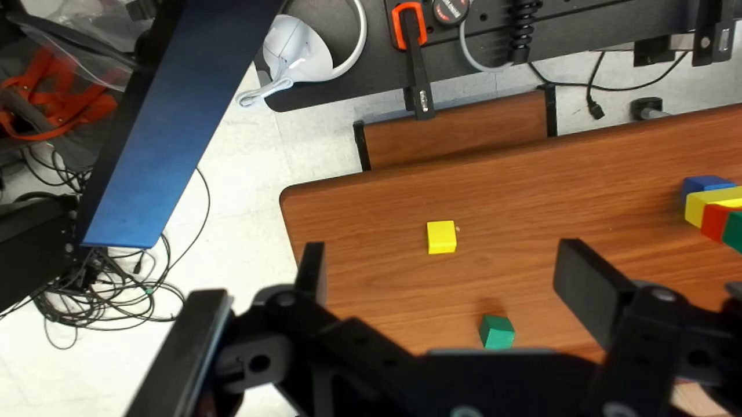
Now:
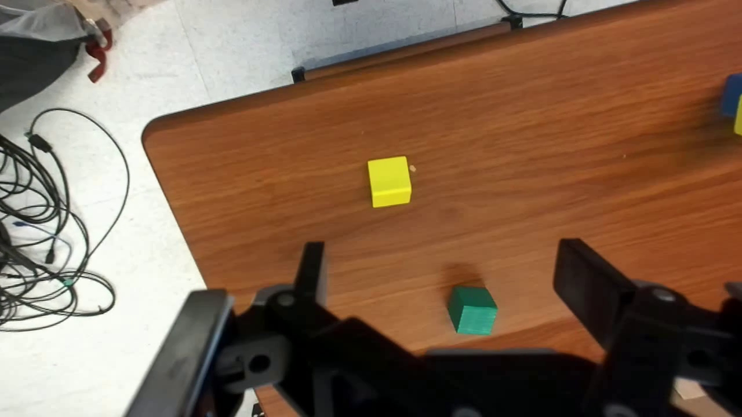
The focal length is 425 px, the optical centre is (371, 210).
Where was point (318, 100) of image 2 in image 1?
[397, 182]
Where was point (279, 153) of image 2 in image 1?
[368, 214]
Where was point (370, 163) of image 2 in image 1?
[428, 224]
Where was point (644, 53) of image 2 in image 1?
[622, 161]
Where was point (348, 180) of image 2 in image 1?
[412, 234]
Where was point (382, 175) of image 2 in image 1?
[436, 232]
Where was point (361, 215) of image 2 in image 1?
[419, 258]
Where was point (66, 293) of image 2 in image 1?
[146, 300]
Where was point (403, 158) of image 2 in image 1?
[451, 222]
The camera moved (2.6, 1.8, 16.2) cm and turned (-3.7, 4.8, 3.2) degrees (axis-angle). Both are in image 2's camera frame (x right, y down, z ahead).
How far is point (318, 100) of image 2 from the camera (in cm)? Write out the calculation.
Match in image 1: (397, 182)
Lens distortion: small
Corrected for the turn = (397, 182) rotated by (3.7, -4.8, -3.2) degrees = (359, 154)
Parallax in y = 154 − 100 = 54 px
Pixels from centre = 154 − 210 = -56 px
Depth = (focal length × move down − pixels from centre × move ahead) / parallax = (425 × 1.8 − (-56) × 16.2) / 54 = (765 − (-907.2)) / 54 = 1672.2 / 54 = 31.0 cm
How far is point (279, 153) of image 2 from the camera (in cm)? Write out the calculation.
Match in image 1: (368, 214)
Lens distortion: small
Corrected for the turn = (368, 214) rotated by (3.7, -4.8, -3.2) degrees = (332, 188)
Parallax in x = 332 − 279 = 53 px
Pixels from centre = 332 − 371 = -39 px
Depth = (focal length × move right − pixels from centre × move ahead) / parallax = (425 × 2.6 − (-39) × 16.2) / 53 = (1105 − (-631.8)) / 53 = 1736.8 / 53 = 32.8 cm
